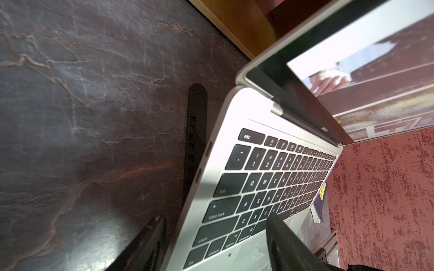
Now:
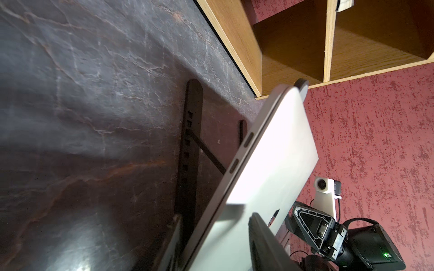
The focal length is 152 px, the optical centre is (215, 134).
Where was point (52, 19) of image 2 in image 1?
[65, 60]
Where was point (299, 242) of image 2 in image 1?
[350, 247]
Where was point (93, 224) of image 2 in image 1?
[107, 218]
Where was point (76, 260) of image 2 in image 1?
[96, 245]
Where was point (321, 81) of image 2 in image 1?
hidden
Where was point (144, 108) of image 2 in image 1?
[147, 118]
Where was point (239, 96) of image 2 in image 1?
hidden
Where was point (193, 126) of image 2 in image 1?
[196, 129]
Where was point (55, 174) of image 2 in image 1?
[75, 178]
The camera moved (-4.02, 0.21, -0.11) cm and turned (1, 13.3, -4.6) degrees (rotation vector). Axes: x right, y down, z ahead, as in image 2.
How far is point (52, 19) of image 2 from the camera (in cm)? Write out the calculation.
In image 1: (65, 60)
Lens distortion: small, but non-square pixels can throw off triangulation
Depth by eye ≈ 9.5 cm
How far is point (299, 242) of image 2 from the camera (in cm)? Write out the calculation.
In image 1: (350, 247)
Lens distortion: small, but non-square pixels can throw off triangulation
Depth by eye ≈ 69.5 cm
